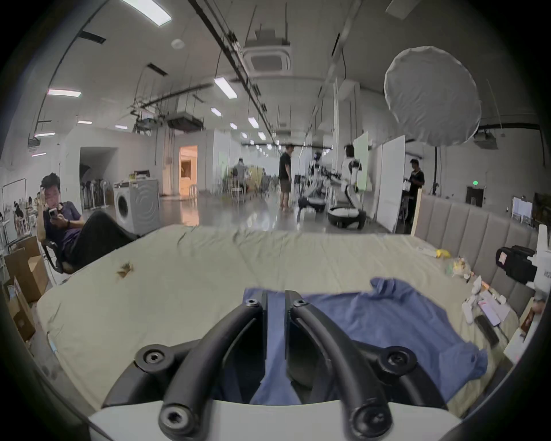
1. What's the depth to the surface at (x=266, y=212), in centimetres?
409.1 cm.
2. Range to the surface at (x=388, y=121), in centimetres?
538.7 cm from the camera.
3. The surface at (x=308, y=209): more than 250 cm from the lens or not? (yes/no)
Yes
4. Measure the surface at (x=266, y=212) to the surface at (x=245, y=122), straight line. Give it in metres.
It's about 5.475 m.
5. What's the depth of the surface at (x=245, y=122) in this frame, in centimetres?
The surface at (x=245, y=122) sits about 687.0 cm away.
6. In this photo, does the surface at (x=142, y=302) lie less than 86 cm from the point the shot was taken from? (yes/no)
Yes
